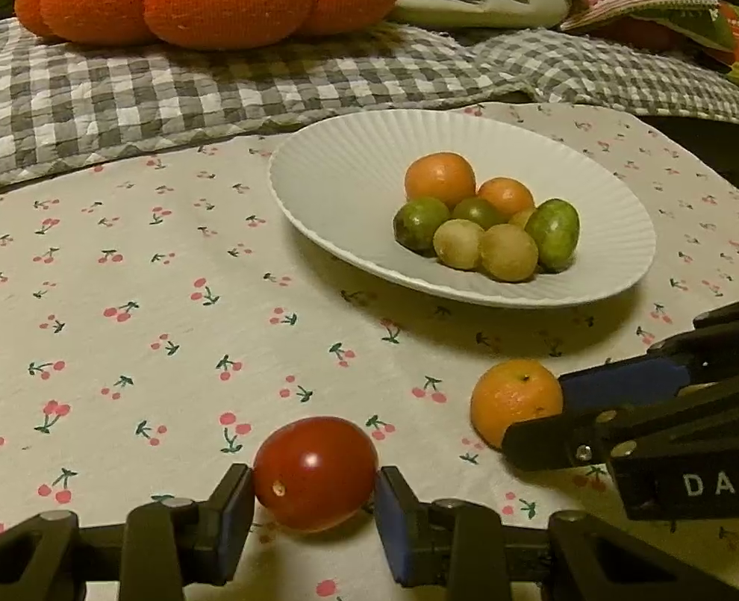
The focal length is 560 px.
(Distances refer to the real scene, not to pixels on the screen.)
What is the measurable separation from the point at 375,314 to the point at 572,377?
3.75 inches

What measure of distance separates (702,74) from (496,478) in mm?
821

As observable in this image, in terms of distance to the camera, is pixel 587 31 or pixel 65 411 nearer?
pixel 65 411

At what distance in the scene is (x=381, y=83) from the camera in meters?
0.440

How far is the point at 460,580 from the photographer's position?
74mm

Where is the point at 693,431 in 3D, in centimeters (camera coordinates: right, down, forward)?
(7.7, 2.9, 11.2)

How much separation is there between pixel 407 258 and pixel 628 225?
0.419 feet

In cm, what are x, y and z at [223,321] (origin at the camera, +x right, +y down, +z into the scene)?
(-6.5, 0.9, 24.2)

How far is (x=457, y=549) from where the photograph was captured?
0.273 ft

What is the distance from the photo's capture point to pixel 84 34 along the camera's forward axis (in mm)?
361

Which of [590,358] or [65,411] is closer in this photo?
[65,411]

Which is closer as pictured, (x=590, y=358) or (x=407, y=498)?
(x=407, y=498)

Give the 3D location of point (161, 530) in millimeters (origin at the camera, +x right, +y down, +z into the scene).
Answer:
(-35, 39, 84)

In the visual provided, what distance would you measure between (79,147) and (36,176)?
1.41 inches

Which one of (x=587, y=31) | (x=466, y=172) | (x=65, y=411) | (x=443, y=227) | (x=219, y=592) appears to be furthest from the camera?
(x=587, y=31)

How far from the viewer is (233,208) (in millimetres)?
320

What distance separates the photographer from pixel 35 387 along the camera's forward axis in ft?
0.668

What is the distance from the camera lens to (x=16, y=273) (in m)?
0.261

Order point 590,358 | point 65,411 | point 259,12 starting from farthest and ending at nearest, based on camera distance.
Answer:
point 259,12 → point 590,358 → point 65,411

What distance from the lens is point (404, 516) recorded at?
108 millimetres

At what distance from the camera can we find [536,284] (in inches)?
9.79

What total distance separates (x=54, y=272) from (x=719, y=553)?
13.39 inches

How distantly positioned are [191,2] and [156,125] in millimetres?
96
